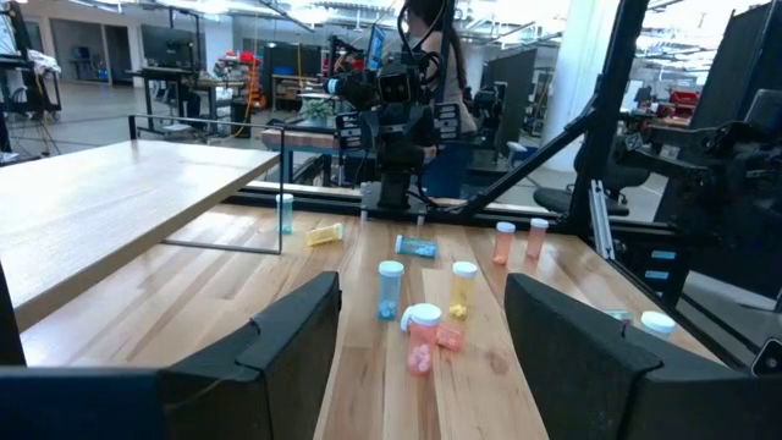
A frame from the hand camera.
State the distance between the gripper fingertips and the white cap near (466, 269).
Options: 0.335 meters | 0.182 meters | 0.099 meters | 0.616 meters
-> 0.335 meters
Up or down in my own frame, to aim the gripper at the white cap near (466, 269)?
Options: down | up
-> down
